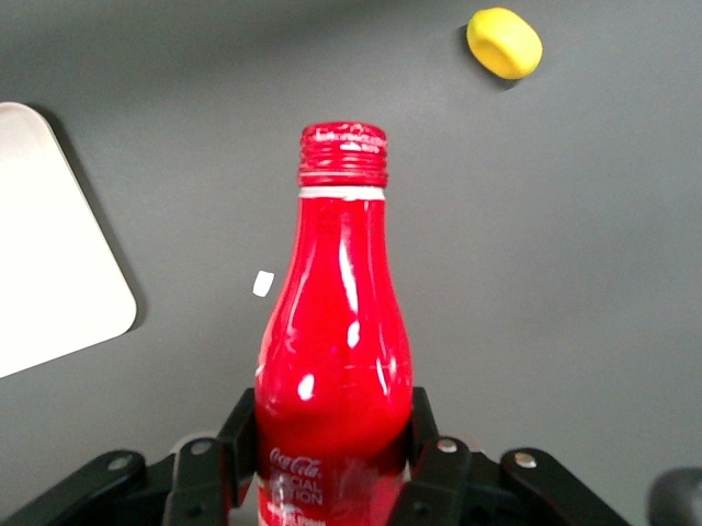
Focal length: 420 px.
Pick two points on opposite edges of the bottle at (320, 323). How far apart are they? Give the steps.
Real span ≈ 4.2 cm
Endpoints: (268, 323), (403, 323)
Span in pixels = 403 - 268 = 135 px
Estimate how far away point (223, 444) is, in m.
0.110
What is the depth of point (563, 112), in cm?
48.7
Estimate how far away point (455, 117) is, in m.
0.477
